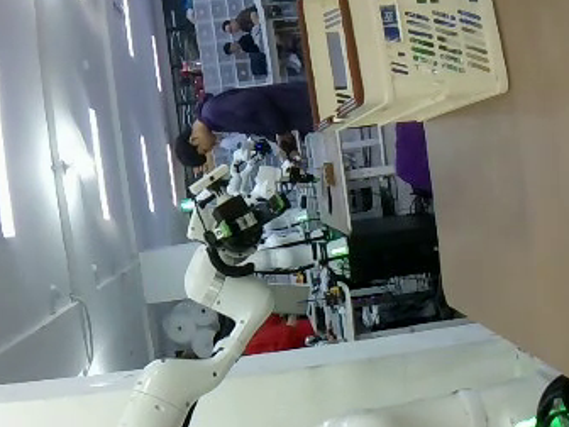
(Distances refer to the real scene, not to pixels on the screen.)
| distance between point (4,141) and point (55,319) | 1166 mm. |
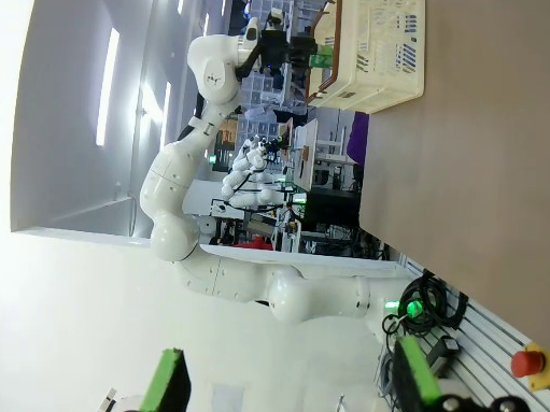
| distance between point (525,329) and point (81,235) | 2195 mm. |
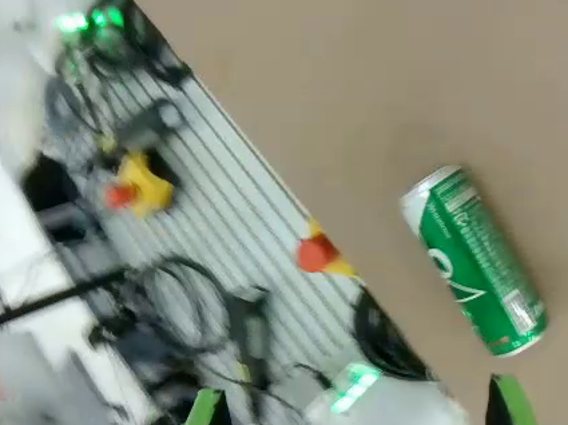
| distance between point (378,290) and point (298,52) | 216 mm. |
